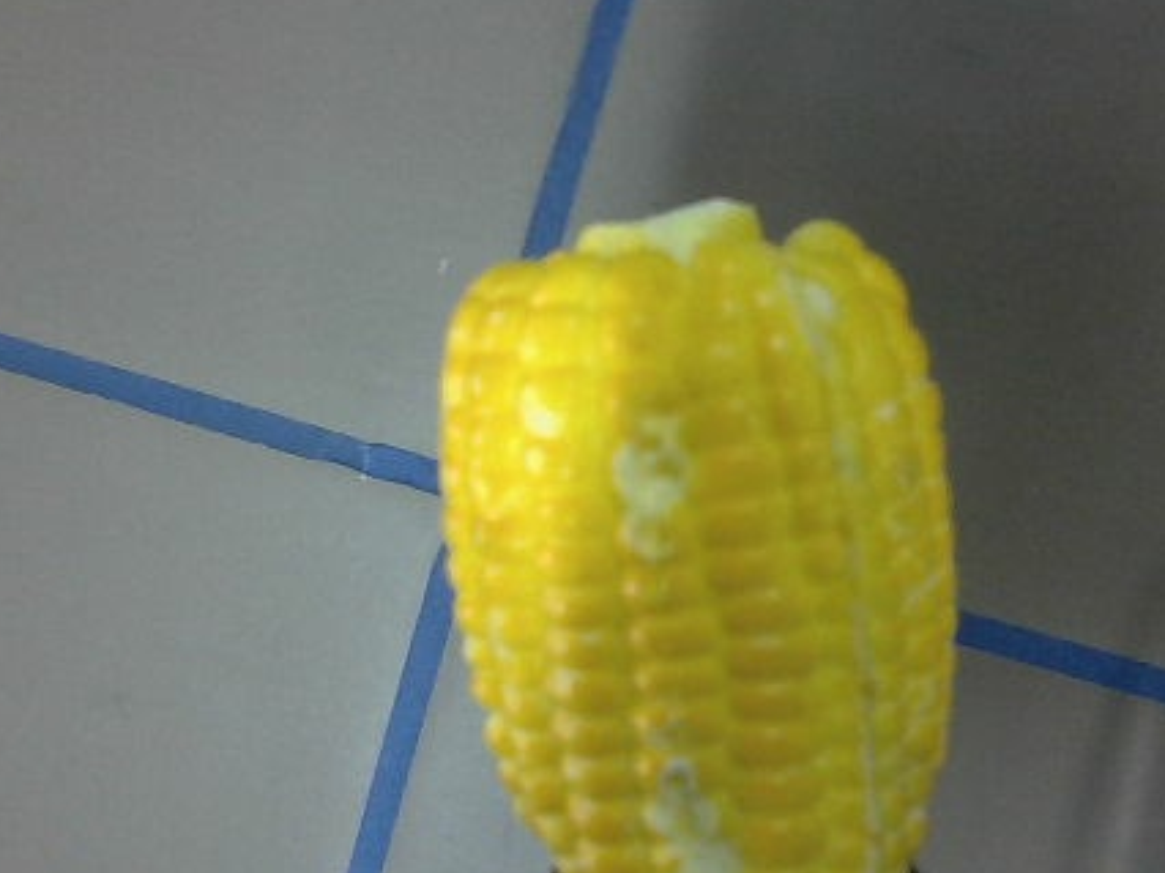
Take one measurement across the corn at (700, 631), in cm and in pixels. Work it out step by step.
Actual size ≈ 4.7 cm
Edges: (465, 646), (953, 617)
Apparent size = sqrt((953 - 465)^2 + (646 - 617)^2) = 489 px
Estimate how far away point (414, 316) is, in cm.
36.0
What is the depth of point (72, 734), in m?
0.382
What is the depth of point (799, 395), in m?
0.108
